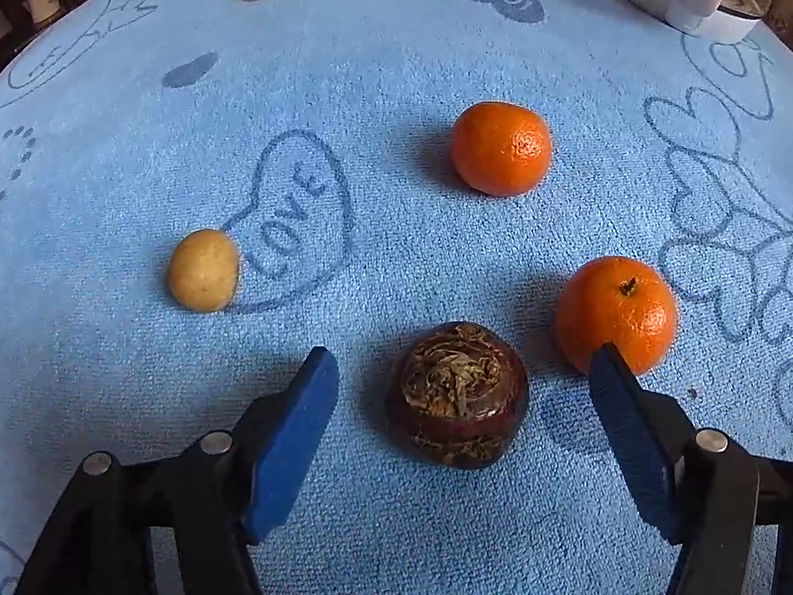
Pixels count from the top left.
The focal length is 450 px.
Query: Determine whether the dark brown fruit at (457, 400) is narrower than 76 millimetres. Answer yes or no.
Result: yes
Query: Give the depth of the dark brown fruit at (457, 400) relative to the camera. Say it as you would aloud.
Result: one hundred six millimetres
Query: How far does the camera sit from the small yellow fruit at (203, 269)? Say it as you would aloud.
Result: one hundred twenty-one millimetres
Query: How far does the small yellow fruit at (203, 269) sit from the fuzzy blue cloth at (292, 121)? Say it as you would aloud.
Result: eighty-nine millimetres
